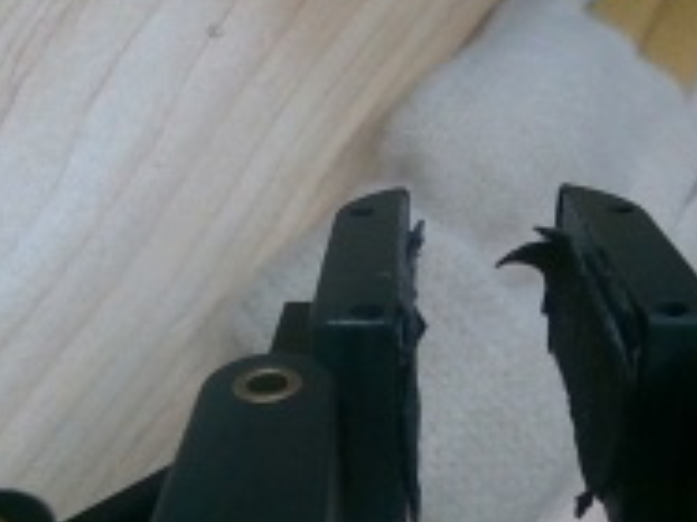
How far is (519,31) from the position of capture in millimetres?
200

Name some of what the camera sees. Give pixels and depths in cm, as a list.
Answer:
- glove (534,199): 17.7 cm

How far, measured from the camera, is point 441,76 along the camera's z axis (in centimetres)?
18.5

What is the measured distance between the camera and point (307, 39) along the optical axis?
21.4cm

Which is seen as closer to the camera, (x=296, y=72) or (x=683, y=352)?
(x=683, y=352)

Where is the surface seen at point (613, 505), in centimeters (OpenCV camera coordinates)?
(2.8, 2.6, 8.3)

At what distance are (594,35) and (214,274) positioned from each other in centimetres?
11.3

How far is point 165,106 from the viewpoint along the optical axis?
0.199 meters

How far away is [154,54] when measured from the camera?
204mm

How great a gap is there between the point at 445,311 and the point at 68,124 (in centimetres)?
9.6

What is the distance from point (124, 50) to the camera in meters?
0.203

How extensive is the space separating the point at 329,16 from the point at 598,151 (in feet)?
0.265

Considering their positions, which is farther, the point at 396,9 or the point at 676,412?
the point at 396,9

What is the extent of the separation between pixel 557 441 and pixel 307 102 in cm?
10.3

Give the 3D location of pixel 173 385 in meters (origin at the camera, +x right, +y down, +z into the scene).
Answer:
(-0.036, 0.026, 0.173)

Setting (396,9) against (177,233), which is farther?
(396,9)

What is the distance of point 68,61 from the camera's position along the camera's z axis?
0.199 m

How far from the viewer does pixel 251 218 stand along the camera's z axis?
0.191m
